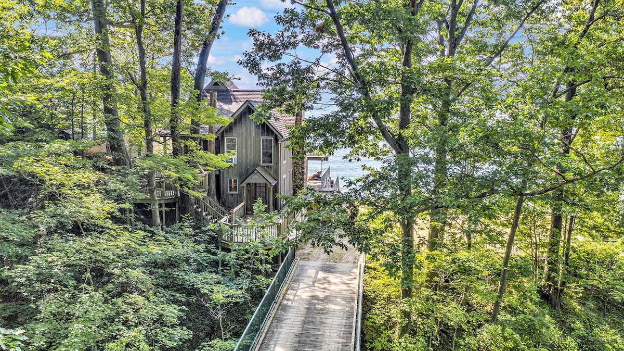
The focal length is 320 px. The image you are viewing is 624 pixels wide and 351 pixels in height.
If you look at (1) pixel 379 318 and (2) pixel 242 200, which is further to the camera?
(2) pixel 242 200

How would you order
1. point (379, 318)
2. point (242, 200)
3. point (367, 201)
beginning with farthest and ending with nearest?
point (242, 200)
point (379, 318)
point (367, 201)

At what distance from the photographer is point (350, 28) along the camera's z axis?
11.1 m

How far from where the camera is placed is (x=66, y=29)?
1402cm

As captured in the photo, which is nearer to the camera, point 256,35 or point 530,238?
point 256,35

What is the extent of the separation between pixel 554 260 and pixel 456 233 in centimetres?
447

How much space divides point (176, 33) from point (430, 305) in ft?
47.3

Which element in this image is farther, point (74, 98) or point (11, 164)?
point (74, 98)

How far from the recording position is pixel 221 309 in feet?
39.0

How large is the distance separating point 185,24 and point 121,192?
8018 mm

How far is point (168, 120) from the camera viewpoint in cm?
1316

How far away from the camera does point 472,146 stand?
812cm

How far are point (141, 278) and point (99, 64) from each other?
9029 mm

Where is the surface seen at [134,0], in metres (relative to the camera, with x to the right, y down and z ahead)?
(-7.09, -6.98, 12.74)

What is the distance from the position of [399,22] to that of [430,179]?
13.9 feet

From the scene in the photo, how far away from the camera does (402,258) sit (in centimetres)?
889

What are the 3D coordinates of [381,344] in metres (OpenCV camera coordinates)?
(2.32, 5.59, 10.57)

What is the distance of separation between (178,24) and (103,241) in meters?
9.37

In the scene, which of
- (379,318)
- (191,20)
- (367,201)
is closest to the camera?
(367,201)

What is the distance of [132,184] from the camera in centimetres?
1235

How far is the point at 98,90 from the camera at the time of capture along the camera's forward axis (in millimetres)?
11461

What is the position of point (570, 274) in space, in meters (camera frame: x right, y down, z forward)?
(9.73, 3.71, 12.01)

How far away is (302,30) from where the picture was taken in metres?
9.90
